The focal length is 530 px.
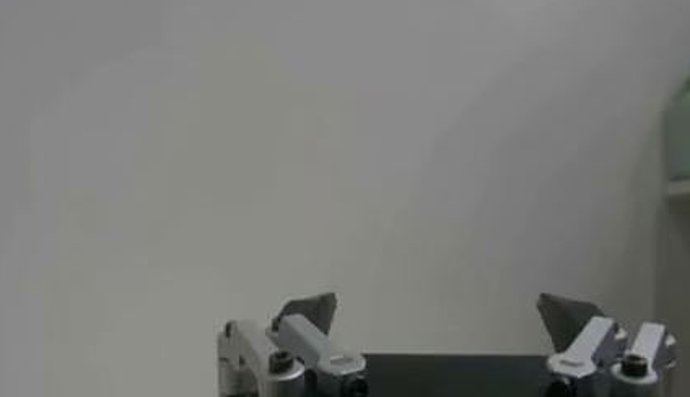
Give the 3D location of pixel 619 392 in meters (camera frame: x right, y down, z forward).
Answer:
(0.075, 0.053, 0.138)

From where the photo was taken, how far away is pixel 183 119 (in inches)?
24.86

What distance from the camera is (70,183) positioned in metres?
0.615

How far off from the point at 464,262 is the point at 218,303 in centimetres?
29.3

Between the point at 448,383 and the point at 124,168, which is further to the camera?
the point at 124,168

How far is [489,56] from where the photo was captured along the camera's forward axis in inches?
26.85

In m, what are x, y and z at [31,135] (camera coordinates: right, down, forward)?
(-0.333, -0.068, 0.615)

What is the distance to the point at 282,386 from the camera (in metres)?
0.143

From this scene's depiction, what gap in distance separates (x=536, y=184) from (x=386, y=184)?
0.663ft

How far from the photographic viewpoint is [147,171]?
2.046 ft

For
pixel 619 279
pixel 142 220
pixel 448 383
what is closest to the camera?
pixel 448 383

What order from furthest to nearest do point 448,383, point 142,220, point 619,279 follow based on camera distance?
point 619,279 → point 142,220 → point 448,383

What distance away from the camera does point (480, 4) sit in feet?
2.247

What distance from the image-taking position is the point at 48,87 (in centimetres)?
62.0

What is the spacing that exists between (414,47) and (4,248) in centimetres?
50.6

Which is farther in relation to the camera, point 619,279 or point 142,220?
point 619,279

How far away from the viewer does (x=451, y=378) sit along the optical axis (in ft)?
0.503

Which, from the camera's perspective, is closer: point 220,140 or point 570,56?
point 220,140

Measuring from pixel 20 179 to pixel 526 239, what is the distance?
1.918 feet

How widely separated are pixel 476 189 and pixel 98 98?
45.2 cm

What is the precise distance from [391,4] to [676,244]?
0.514 m

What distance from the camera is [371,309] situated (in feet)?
2.099

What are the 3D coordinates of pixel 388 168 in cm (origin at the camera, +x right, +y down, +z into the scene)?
(5.5, -3.7, 65.6)
